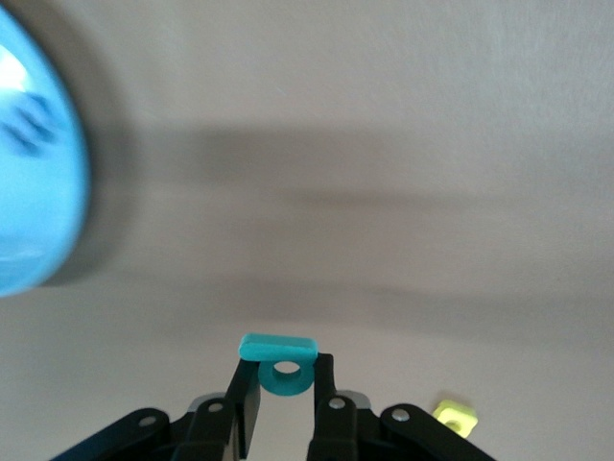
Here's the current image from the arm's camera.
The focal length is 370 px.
Tell me the distance from the viewpoint to the blue plate at (34, 192).
Answer: The blue plate at (34, 192) sits 9.0 inches from the camera.
Give me the range from the camera to pixel (439, 244).
Answer: Looking through the camera, pixel (439, 244) is about 8.1 inches away.
Of pixel (358, 135) and pixel (120, 280), which sits deeper in the scene?
Answer: Comparing how far pixel (358, 135) and pixel (120, 280) are from the camera, the farther is pixel (120, 280).
Which is farther out, pixel (484, 119) or pixel (598, 391)?
Answer: Ranking pixel (484, 119) and pixel (598, 391) by depth, the farther comes out as pixel (598, 391).
